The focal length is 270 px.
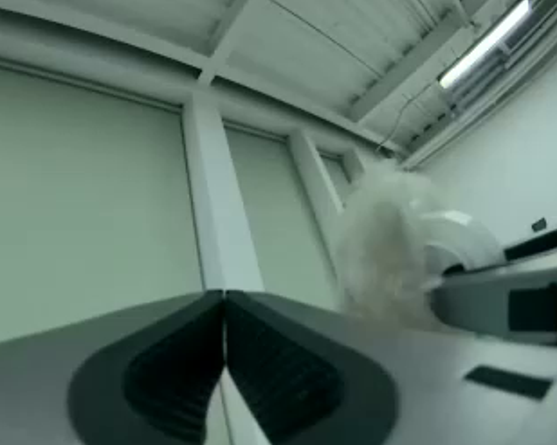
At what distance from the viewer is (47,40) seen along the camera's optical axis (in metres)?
0.892

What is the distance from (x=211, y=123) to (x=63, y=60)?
967mm

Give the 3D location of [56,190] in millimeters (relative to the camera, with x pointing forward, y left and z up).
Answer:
(915, 927, 96)

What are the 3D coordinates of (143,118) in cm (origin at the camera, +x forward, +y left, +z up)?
(141.1, 81.0, 61.2)

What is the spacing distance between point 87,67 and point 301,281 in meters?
1.798

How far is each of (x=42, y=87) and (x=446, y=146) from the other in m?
4.553

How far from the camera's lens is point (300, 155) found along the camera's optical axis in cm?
232.4

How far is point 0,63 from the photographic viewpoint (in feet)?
2.619

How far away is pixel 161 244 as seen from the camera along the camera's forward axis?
1197mm

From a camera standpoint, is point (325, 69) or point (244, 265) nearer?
point (244, 265)

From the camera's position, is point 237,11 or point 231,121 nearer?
point 237,11

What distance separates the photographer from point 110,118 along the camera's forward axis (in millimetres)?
1246

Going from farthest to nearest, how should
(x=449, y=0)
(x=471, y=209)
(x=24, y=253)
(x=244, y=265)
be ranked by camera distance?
(x=471, y=209) → (x=449, y=0) → (x=244, y=265) → (x=24, y=253)

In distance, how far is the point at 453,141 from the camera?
11.531 ft

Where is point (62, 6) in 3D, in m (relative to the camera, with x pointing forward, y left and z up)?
(0.817, 1.084, 1.061)

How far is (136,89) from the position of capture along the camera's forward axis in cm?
137.0

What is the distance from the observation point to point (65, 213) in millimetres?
917

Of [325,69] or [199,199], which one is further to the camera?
[325,69]

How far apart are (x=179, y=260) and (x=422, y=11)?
2723 mm

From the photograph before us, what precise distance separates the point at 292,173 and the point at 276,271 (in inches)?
37.01

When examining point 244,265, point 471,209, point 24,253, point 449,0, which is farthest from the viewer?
point 471,209

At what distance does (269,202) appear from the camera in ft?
6.099

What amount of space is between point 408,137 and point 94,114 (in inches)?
155.00
